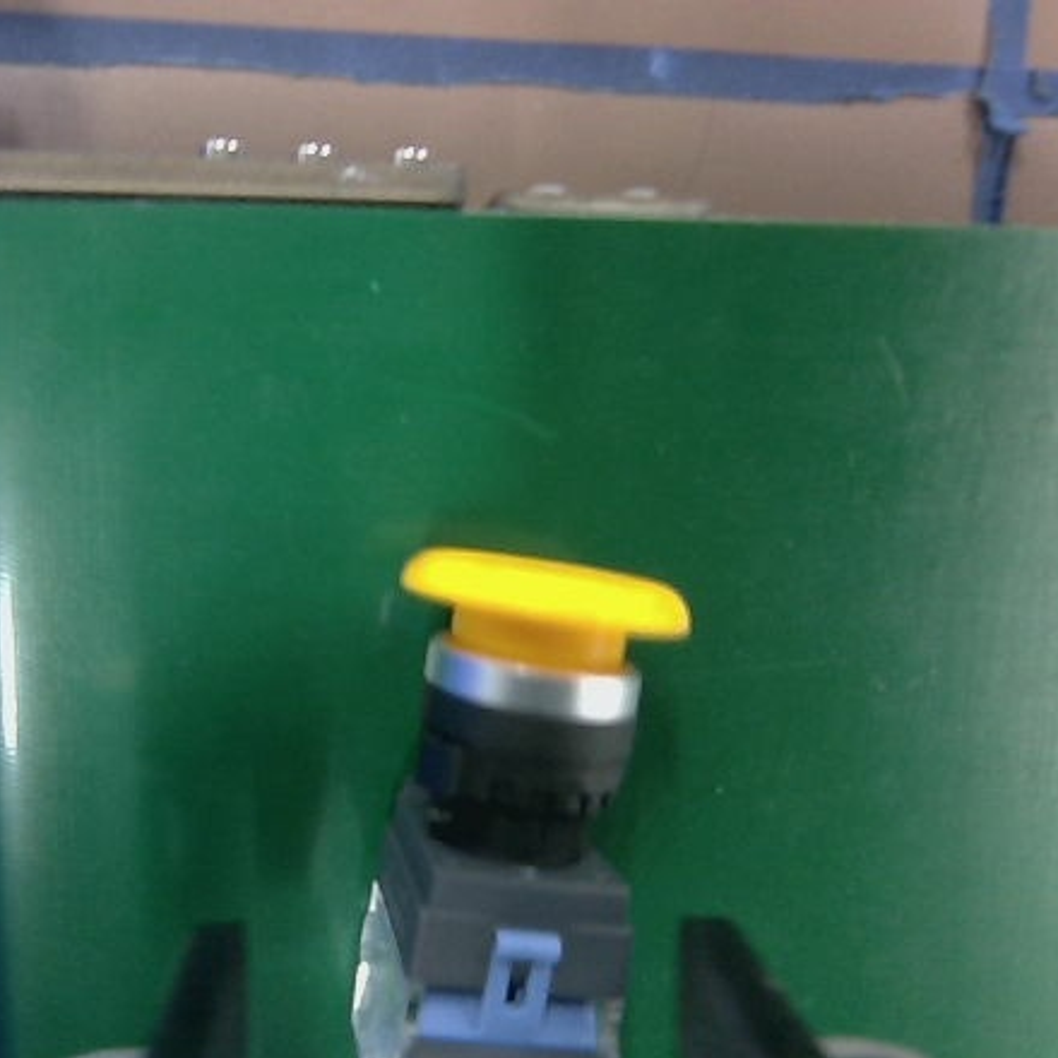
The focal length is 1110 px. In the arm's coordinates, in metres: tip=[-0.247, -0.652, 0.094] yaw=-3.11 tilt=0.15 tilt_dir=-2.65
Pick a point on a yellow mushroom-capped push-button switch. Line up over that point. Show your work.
Yellow mushroom-capped push-button switch: at (554, 614)
Where the gripper would land: (458, 980)
Error right in the image ≈ 0.013 m
Error up in the image ≈ 0.053 m
Image right, in the arm's axes = (cos(yaw), sin(yaw)) = (cos(-3.11), sin(-3.11)) = (-1.000, -0.032)
Image up, in the arm's axes = (-sin(yaw), cos(yaw)) = (0.032, -1.000)
Move = error right × image right + error up × image up = 0.013 × (-1.000, -0.032) + 0.053 × (0.032, -1.000) = (-0.011, -0.053) m
New position = tip + move = (-0.247, -0.652) + (-0.011, -0.053) = (-0.258, -0.705) m
Length of the move = √((-0.011)² + (-0.053)²) = 0.054 m
Lined up already (within 0.02 m)? 0.054 ≥ 0.02, so no
